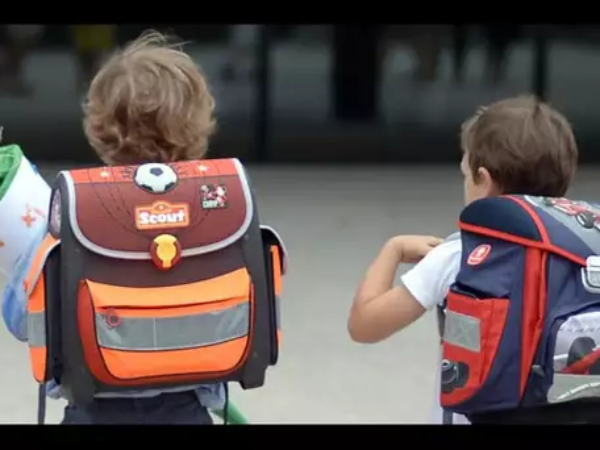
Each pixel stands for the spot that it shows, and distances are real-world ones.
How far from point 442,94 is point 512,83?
1.85 ft

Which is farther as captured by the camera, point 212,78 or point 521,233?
point 212,78

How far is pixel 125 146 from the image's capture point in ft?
17.4

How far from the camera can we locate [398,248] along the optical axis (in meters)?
5.29

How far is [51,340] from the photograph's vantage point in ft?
16.4

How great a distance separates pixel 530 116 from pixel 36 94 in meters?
16.0

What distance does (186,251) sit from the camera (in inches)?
200

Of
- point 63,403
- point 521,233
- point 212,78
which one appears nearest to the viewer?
point 521,233

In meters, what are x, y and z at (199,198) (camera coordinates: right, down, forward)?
(-0.18, -0.05, 5.09)

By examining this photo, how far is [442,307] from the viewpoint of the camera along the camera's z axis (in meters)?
5.23

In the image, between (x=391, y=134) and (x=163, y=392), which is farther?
(x=391, y=134)

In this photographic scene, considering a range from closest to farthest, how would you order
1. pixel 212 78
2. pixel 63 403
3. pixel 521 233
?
1. pixel 521 233
2. pixel 63 403
3. pixel 212 78

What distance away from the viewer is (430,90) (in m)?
21.2

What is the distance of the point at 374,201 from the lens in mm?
18419

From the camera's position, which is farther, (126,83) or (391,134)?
(391,134)

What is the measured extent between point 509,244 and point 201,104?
78cm

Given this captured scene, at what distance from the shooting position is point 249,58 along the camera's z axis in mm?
21018

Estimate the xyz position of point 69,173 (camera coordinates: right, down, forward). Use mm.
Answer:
(-417, -94, 5053)

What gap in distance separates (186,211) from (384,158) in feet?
54.3

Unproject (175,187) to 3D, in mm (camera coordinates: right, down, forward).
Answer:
(-225, -68, 5060)

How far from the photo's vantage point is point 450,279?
510cm

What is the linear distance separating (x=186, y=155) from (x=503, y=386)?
2.84ft

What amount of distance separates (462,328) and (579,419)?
0.28 metres
